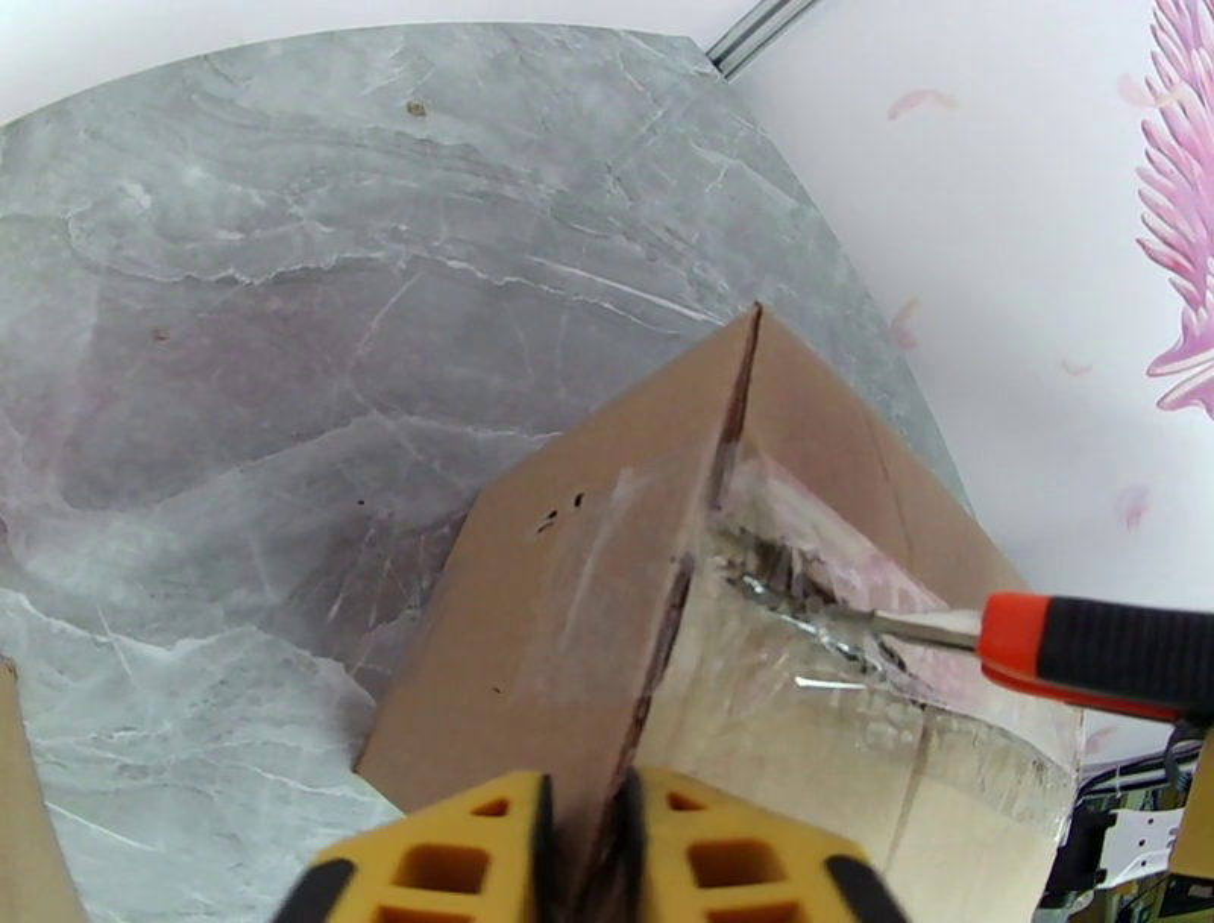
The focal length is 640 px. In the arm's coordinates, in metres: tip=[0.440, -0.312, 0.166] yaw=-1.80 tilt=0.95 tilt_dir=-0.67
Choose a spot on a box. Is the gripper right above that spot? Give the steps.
Box: at (588, 620)
Going straight down, the gripper lands at: (597, 785)
Error right in the picture ≈ 0.007 m
Error up in the picture ≈ 0.029 m
Picture right, in the arm's axes = (cos(yaw), sin(yaw)) = (cos(-1.80), sin(-1.80)) = (-0.227, -0.974)
Picture up, in the arm's axes = (-sin(yaw), cos(yaw)) = (0.974, -0.227)
Move = error right × picture right + error up × picture up = 0.007 × (-0.227, -0.974) + 0.029 × (0.974, -0.227) = (0.027, -0.013) m
Goal = tip + move = (0.440, -0.312) + (0.027, -0.013) = (0.467, -0.325) m
Length of the move = √(0.027² + (-0.013)²) = 0.030 m
Lined up (within 0.02 m)? 0.030 ≥ 0.02, so no
